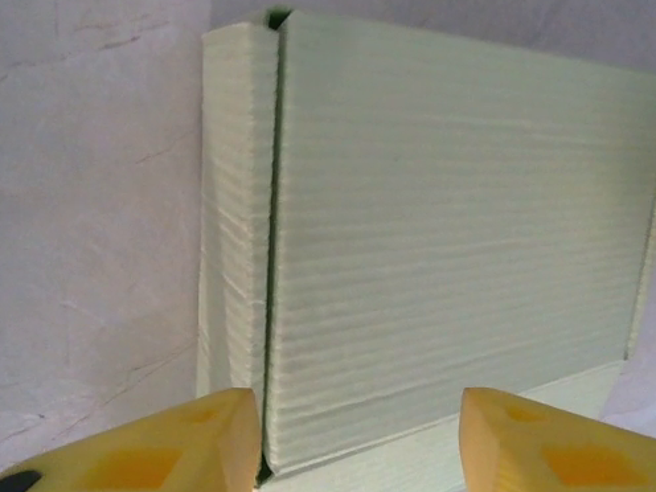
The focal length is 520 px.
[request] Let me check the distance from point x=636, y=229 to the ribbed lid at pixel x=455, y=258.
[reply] 8.2cm
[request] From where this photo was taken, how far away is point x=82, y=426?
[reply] 14.4cm
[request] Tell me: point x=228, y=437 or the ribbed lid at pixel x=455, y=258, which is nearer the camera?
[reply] point x=228, y=437
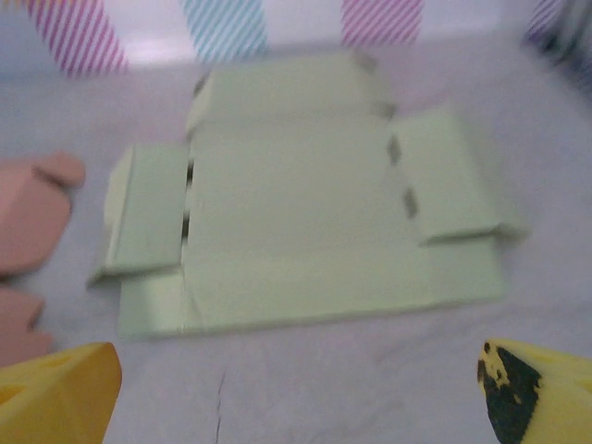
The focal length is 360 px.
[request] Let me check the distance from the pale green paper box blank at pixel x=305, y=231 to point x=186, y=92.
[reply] 25.6cm
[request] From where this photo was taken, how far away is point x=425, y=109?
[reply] 33.1cm
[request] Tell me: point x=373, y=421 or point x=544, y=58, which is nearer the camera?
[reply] point x=373, y=421
